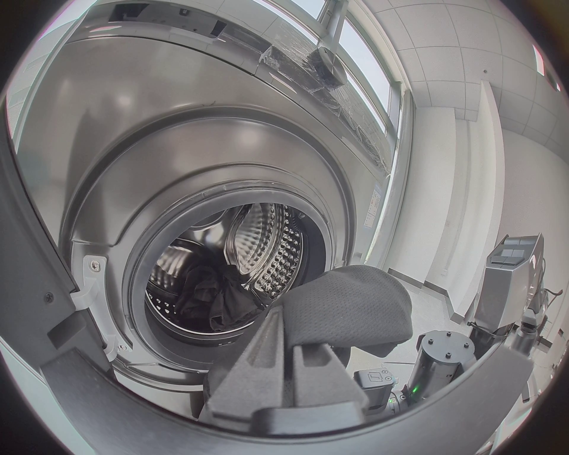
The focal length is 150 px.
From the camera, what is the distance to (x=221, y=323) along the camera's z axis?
0.929 feet

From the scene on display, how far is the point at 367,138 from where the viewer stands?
0.23 meters

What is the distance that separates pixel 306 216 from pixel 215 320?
0.915 ft

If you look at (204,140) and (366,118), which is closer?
(204,140)

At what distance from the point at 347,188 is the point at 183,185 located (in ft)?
0.77

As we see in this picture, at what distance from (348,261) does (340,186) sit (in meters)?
0.18

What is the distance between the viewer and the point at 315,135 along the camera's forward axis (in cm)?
17.1

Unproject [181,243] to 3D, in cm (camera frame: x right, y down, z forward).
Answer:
(-28.0, 4.5, 37.4)

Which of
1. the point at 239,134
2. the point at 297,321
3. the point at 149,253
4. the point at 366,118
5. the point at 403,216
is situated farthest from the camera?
the point at 403,216

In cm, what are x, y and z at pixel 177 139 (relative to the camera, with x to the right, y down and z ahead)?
(-8.5, -7.1, 9.8)

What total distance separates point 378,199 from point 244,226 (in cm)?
39.7

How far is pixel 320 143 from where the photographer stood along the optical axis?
0.590 feet

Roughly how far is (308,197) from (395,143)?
233.4 cm

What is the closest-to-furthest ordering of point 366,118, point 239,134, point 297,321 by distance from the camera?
point 297,321 → point 239,134 → point 366,118

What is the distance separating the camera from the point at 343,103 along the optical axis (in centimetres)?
17.3

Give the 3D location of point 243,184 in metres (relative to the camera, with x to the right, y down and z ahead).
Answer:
(-0.039, -0.042, 0.145)

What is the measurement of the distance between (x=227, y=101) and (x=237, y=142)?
0.04 metres

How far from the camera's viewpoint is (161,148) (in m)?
0.09

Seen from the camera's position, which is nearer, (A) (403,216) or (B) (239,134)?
(B) (239,134)

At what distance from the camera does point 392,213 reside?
1793 millimetres

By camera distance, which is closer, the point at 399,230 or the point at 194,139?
the point at 194,139

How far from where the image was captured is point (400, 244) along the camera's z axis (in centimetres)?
183.0

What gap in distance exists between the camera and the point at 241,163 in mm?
140
